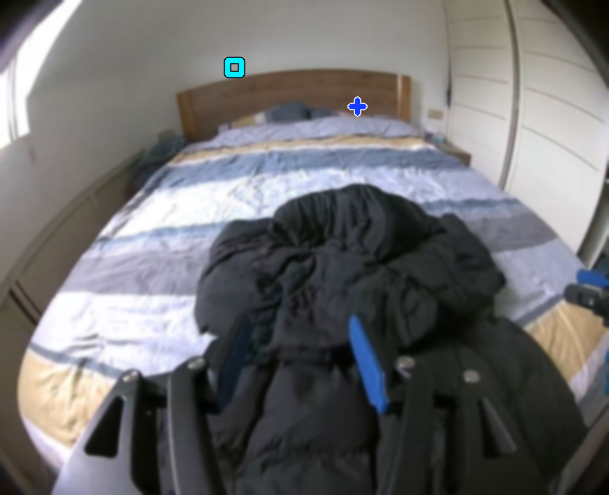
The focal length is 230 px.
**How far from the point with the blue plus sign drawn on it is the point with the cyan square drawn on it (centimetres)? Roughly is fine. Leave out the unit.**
100

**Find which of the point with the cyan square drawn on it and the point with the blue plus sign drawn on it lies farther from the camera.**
point with the blue plus sign drawn on it

